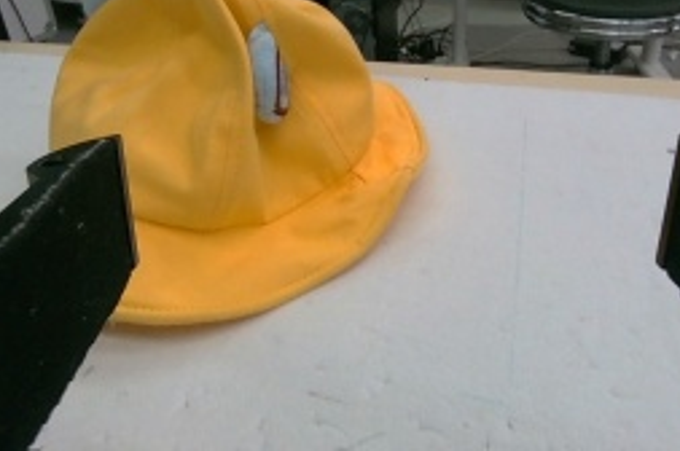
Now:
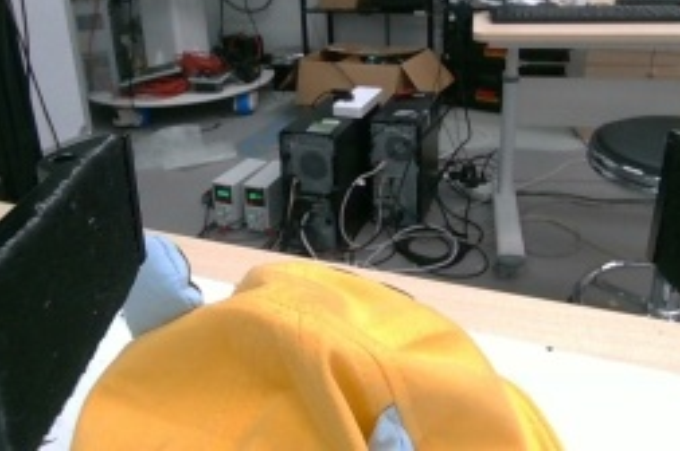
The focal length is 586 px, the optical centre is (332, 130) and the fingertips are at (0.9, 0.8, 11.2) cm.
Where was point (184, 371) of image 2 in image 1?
[127, 31]
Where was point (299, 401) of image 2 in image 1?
[204, 29]
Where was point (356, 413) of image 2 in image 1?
[238, 21]
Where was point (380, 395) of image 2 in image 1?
[253, 13]
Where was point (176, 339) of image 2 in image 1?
[119, 4]
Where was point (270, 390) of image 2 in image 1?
[185, 33]
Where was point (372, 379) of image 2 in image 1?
[247, 2]
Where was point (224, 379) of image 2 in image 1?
[155, 33]
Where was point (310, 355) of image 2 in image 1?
out of view
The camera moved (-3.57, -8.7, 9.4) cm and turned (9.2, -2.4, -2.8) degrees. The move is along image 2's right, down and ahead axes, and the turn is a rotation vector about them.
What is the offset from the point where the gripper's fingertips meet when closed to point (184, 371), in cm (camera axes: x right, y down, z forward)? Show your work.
In image 1: (127, 31)
Lens distortion: small
With the camera's turn undone = (127, 31) rotated by (-9.2, 2.4, 2.8) degrees = (160, 118)
Disparity in y = 118 - 371 = -253 px
Pixels from centre = 118 - 130 = -12 px
Depth = (focal length * move down - pixels from centre * move ahead) / disparity = (586 * (-8.7) - (-12) * 9.4) / (-253) = (-5098.2 - (-112.8)) / (-253) = -4985.4 / (-253) = 19.7 cm
Right of the camera = (x - centre x) * depth / focal length = (184 - 332) * 19.7 / 586 = -5.0 cm
Down from the camera = (y - centre y) * depth / focal length = (371 - 130) * 19.7 / 586 = 8.1 cm
Offset = (right, down, depth) - fingertips = (-5.0, 8.1, 19.7) - (0.9, 0.8, 11.2) = (-5.9, 7.3, 8.5) cm
Between the fingers? no
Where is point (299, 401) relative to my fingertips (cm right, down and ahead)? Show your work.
In image 1: (204, 29)
Lens distortion: small
With the camera's turn undone = (204, 29) rotated by (-9.2, 2.4, 2.8) degrees = (234, 119)
Disparity in y = 119 - 401 = -282 px
Pixels from centre = 119 - 130 = -11 px
Depth = (focal length * move down - pixels from centre * move ahead) / disparity = (586 * (-8.7) - (-11) * 9.4) / (-282) = (-5098.2 - (-103.4)) / (-282) = -4994.8 / (-282) = 17.7 cm
Right of the camera = (x - centre x) * depth / focal length = (299 - 332) * 17.7 / 586 = -1.0 cm
Down from the camera = (y - centre y) * depth / focal length = (401 - 130) * 17.7 / 586 = 8.2 cm
Offset = (right, down, depth) - fingertips = (-1.0, 8.2, 17.7) - (0.9, 0.8, 11.2) = (-1.9, 7.4, 6.5) cm
Between the fingers? no
